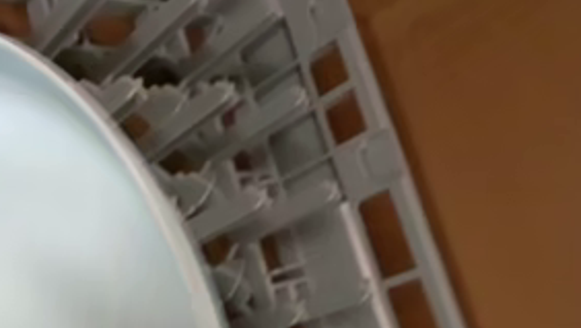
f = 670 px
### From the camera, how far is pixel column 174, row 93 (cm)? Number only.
36.7

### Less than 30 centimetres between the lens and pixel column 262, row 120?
No.

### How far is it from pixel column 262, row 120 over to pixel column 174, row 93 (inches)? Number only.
2.7

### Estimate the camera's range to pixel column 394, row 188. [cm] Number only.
38.1

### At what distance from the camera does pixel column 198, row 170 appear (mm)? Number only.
395

